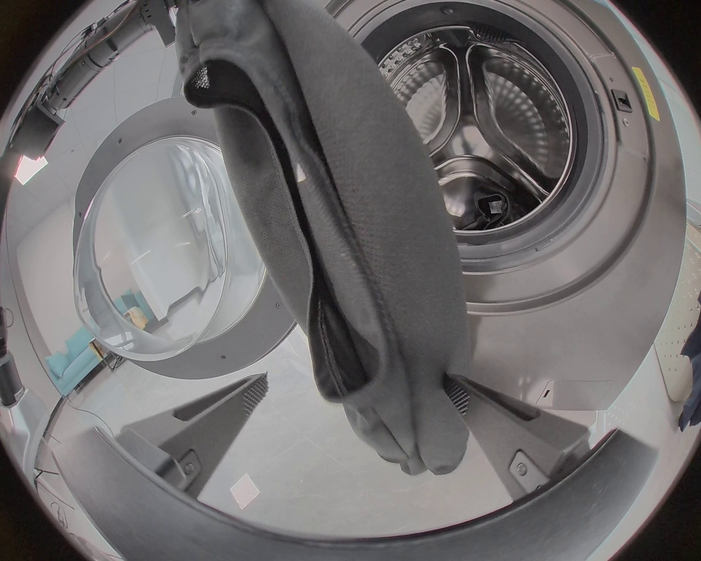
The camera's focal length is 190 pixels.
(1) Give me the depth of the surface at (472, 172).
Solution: 0.351 m
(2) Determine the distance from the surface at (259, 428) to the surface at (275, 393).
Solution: 0.119 m
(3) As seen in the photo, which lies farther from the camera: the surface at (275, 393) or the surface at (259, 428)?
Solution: The surface at (275, 393)
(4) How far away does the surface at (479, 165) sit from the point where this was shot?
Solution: 0.333 m
